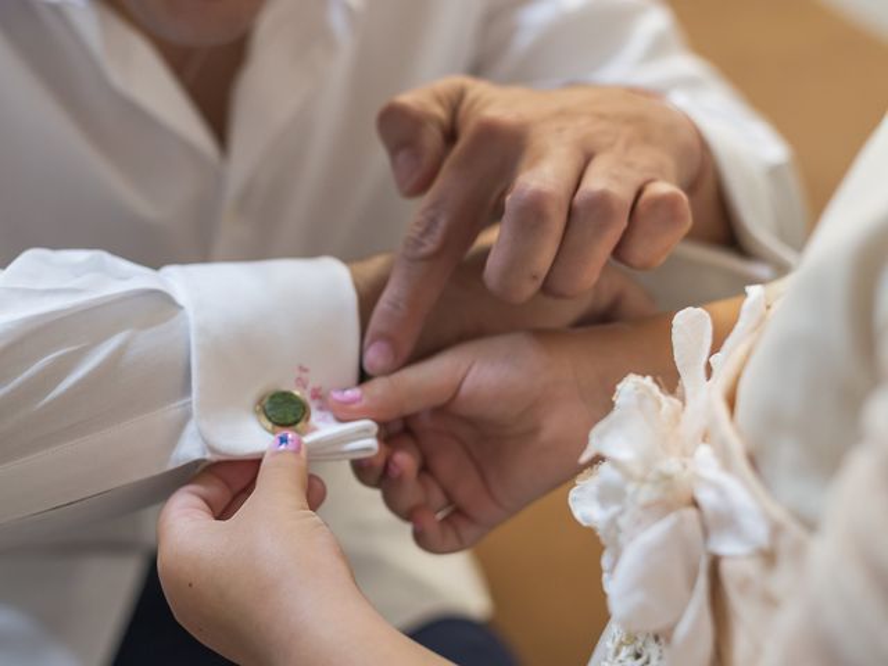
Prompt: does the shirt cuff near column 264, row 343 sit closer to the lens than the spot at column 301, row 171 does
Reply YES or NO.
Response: YES.

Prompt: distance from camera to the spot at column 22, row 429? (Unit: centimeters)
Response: I'd say 54.3 cm.

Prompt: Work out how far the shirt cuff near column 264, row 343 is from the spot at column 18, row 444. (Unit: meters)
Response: Close to 0.096 m.

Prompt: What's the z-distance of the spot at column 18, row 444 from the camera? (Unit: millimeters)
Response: That's 544 mm.

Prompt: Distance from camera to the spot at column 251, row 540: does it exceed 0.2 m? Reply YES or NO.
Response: YES.

